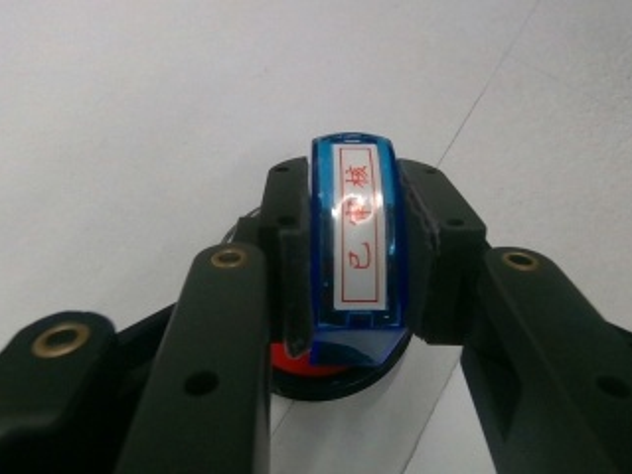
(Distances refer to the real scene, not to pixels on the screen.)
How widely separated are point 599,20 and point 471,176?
0.441 ft

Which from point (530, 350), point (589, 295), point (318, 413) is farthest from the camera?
point (589, 295)

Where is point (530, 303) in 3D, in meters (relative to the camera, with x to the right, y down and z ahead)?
(0.034, 0.011, 0.067)

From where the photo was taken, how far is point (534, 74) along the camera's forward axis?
0.20m

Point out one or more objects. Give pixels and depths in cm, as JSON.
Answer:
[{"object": "blue stamp", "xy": [354, 245], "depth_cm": 8.9}]

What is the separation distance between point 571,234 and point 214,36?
17.7cm

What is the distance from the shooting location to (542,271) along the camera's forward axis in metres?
0.08

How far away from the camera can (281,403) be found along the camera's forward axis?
5.30 inches

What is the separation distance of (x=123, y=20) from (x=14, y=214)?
103 millimetres

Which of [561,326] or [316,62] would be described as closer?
[561,326]

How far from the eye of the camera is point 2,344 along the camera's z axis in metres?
0.14

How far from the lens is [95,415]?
0.189ft

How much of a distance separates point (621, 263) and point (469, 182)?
66mm

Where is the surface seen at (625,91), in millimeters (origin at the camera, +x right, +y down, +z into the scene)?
(150, -70, 204)

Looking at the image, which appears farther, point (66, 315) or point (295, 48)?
point (295, 48)

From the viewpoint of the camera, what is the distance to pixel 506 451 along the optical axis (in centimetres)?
6.8

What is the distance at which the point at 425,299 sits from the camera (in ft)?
0.28

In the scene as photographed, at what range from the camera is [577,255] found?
16.5 centimetres
